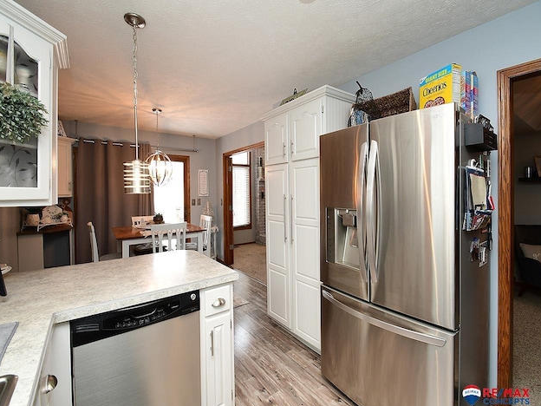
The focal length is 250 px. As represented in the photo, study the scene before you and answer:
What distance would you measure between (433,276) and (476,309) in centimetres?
45

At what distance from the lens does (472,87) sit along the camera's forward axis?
5.35ft

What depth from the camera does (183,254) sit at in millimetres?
1945

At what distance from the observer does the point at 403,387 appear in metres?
1.39

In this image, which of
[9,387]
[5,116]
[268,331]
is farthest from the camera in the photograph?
[268,331]

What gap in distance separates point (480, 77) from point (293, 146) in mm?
1430

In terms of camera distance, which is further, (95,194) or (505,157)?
(95,194)

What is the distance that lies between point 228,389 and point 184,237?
191 centimetres

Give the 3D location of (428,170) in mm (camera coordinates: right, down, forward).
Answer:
(812, -168, 1302)

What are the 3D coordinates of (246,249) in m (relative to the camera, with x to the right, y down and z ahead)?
(-0.61, 1.18, 6.43)

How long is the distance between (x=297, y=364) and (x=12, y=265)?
314 cm

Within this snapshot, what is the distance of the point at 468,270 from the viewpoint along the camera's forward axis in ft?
4.48

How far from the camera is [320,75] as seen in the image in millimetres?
2467

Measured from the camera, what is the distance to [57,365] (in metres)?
1.02

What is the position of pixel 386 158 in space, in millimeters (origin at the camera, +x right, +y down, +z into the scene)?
(664, -258, 1454)

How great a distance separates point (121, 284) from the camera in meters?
1.31

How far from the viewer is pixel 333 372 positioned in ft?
5.92

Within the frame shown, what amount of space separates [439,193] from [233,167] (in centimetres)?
579

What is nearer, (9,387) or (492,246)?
(9,387)

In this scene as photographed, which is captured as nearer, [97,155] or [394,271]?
[394,271]

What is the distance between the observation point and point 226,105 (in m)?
3.26

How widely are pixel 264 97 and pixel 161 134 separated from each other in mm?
2650

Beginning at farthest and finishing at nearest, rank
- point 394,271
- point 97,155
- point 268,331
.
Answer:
point 97,155 → point 268,331 → point 394,271
